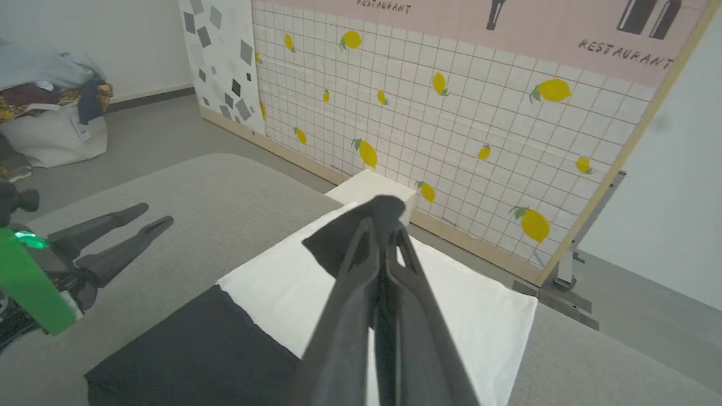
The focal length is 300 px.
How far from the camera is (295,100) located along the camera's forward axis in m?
1.209

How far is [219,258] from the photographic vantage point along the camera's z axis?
0.431 m

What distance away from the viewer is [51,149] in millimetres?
1227

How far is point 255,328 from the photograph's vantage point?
13.58 inches

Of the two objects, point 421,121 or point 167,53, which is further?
point 167,53

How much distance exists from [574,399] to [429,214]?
765 millimetres

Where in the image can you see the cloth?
(336, 242)

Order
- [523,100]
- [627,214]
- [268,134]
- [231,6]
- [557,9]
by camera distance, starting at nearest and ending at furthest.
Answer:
[557,9]
[523,100]
[627,214]
[231,6]
[268,134]

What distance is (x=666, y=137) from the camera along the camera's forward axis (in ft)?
2.356

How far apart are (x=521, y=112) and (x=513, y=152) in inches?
4.19

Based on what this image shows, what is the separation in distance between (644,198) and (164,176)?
3.994 feet

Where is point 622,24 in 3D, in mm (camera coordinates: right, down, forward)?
(534, -365, 565)

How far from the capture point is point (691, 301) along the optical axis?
847mm

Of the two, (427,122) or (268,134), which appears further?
(268,134)

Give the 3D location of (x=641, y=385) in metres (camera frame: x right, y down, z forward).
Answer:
(0.343, 0.223, 0.338)

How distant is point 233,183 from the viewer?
1.970 ft

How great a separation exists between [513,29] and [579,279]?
2.734 ft

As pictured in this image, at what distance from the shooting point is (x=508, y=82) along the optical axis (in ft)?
2.412
